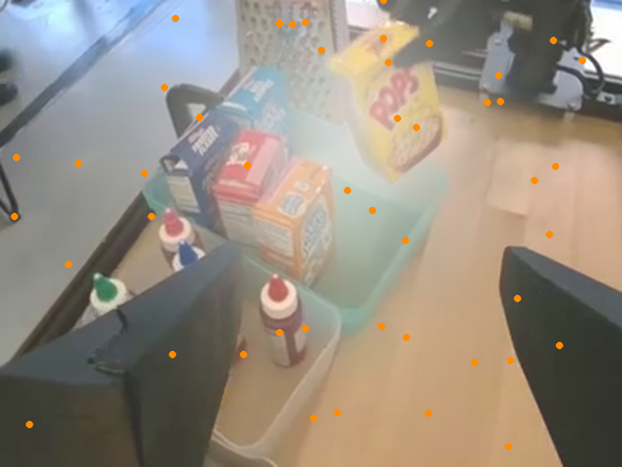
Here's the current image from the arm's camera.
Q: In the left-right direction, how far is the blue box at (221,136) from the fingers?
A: Left by 0.103m.
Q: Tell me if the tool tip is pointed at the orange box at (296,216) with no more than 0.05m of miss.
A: No.
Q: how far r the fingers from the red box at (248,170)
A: 0.354m.
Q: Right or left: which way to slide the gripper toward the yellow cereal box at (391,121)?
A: Right.
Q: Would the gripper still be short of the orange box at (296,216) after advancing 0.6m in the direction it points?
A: No.
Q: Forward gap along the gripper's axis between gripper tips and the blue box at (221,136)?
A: 0.379m.
